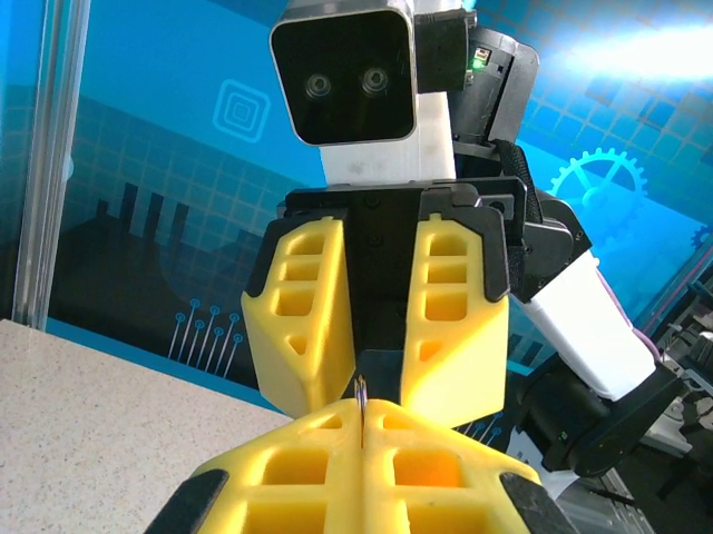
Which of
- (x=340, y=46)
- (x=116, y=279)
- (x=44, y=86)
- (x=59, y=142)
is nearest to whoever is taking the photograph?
(x=340, y=46)

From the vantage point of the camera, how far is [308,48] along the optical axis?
13.2 cm

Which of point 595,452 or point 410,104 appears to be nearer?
point 410,104

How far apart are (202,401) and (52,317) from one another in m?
0.33

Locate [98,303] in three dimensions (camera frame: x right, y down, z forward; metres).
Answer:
(-0.467, 0.067, 0.779)

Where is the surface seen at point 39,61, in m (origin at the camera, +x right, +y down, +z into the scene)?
(-0.434, -0.281, 0.588)

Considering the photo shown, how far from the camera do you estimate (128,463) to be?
0.60 meters

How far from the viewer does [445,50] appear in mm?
134

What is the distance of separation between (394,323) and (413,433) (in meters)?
0.10

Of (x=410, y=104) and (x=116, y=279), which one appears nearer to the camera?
(x=410, y=104)

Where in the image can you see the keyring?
(362, 393)

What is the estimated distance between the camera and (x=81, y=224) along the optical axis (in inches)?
28.29

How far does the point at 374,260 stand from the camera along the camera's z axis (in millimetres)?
170

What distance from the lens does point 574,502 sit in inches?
34.89

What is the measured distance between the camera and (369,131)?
0.15 metres

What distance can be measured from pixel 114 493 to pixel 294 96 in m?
0.62

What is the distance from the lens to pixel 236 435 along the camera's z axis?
713mm

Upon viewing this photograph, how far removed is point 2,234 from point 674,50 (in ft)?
3.29
